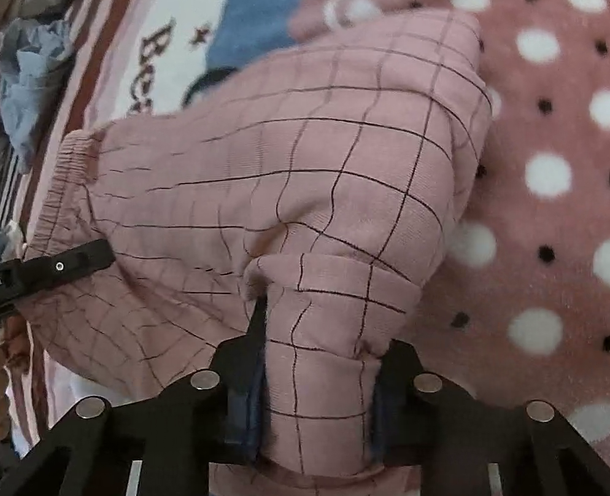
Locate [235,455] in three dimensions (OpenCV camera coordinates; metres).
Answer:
(-0.014, 0.042, 0.067)

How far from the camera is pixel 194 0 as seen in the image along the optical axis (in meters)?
0.28

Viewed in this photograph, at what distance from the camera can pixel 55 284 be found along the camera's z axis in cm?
19.1

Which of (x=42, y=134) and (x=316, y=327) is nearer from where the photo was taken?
(x=316, y=327)

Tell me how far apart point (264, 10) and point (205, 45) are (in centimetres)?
5.8

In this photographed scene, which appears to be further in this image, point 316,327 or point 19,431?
point 19,431

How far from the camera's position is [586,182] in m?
0.11

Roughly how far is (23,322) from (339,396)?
1.692ft

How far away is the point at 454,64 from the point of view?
0.311 ft

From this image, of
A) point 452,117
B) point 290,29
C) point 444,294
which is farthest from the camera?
point 290,29

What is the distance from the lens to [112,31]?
1.233ft

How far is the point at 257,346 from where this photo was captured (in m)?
0.09

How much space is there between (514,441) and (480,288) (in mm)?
82

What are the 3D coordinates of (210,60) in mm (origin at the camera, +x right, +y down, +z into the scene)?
(-70, -135, 245)

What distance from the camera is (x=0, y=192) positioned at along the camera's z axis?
2.085 ft

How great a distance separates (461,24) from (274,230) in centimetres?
9.4

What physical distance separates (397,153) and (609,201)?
0.303 ft

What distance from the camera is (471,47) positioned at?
0.332ft

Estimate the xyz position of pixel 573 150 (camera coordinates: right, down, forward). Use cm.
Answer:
(10.3, -3.5, 11.5)

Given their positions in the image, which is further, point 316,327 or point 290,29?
point 290,29

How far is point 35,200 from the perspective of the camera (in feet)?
1.40

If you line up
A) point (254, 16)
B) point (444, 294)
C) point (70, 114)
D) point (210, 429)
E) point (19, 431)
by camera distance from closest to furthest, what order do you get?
point (210, 429) < point (444, 294) < point (254, 16) < point (70, 114) < point (19, 431)

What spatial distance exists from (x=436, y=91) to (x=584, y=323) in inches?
3.84
